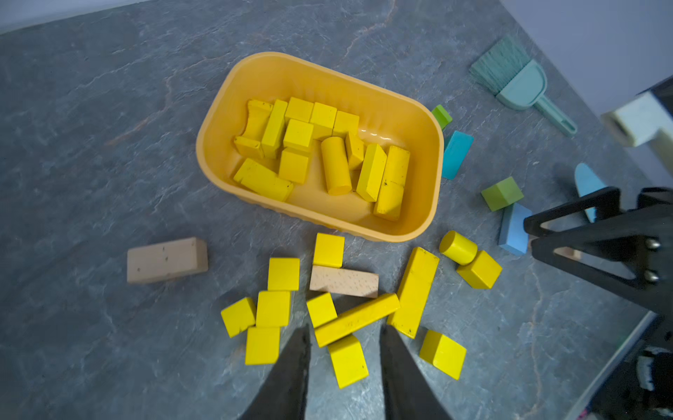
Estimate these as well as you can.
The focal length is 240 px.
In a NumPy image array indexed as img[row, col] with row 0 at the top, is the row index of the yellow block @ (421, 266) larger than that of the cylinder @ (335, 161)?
yes
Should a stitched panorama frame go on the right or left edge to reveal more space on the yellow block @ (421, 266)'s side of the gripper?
right
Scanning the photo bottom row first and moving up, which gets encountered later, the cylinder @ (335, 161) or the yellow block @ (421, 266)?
the cylinder
